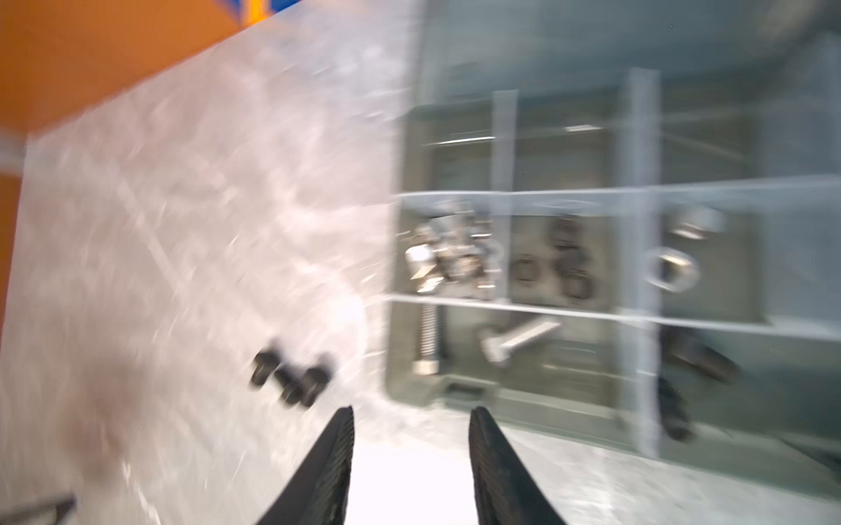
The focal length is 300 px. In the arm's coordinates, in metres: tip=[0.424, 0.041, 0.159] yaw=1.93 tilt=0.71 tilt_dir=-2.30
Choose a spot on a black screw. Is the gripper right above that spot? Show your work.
Black screw: at (290, 396)
Going straight down, the gripper lands at: (476, 351)
Error right in the picture ≈ -0.163 m
Error up in the picture ≈ -0.042 m
Picture right, in the arm's axes = (cos(yaw), sin(yaw)) = (cos(1.93), sin(1.93)) = (-0.352, 0.936)
Picture up, in the arm's axes = (-sin(yaw), cos(yaw)) = (-0.936, -0.352)
Move = error right × picture right + error up × picture up = -0.163 × (-0.352, 0.936) + (-0.042) × (-0.936, -0.352) = (0.097, -0.138) m
Goal = tip + move = (0.424, 0.041) + (0.097, -0.138) = (0.521, -0.097) m
Length of the move = √(0.097² + (-0.138)²) = 0.169 m
Lined up (within 0.02 m)? 0.169 ≥ 0.02, so no
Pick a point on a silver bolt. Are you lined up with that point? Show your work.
Silver bolt: at (427, 363)
Going straight down, the gripper lands at: (476, 351)
Error right in the picture ≈ -0.032 m
Error up in the picture ≈ -0.006 m
Picture right, in the arm's axes = (cos(yaw), sin(yaw)) = (cos(1.93), sin(1.93)) = (-0.352, 0.936)
Picture up, in the arm's axes = (-sin(yaw), cos(yaw)) = (-0.936, -0.352)
Move = error right × picture right + error up × picture up = -0.032 × (-0.352, 0.936) + (-0.006) × (-0.936, -0.352) = (0.017, -0.028) m
Goal = tip + move = (0.424, 0.041) + (0.017, -0.028) = (0.441, 0.013) m
Length of the move = √(0.017² + (-0.028)²) = 0.033 m
Lined up (within 0.02 m)? 0.033 ≥ 0.02, so no
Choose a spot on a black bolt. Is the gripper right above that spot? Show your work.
Black bolt: at (267, 359)
Going straight down, the gripper lands at: (476, 351)
Error right in the picture ≈ -0.197 m
Error up in the picture ≈ -0.016 m
Picture right, in the arm's axes = (cos(yaw), sin(yaw)) = (cos(1.93), sin(1.93)) = (-0.352, 0.936)
Picture up, in the arm's axes = (-sin(yaw), cos(yaw)) = (-0.936, -0.352)
Move = error right × picture right + error up × picture up = -0.197 × (-0.352, 0.936) + (-0.016) × (-0.936, -0.352) = (0.084, -0.179) m
Goal = tip + move = (0.424, 0.041) + (0.084, -0.179) = (0.508, -0.138) m
Length of the move = √(0.084² + (-0.179)²) = 0.198 m
Lined up (within 0.02 m)? 0.198 ≥ 0.02, so no
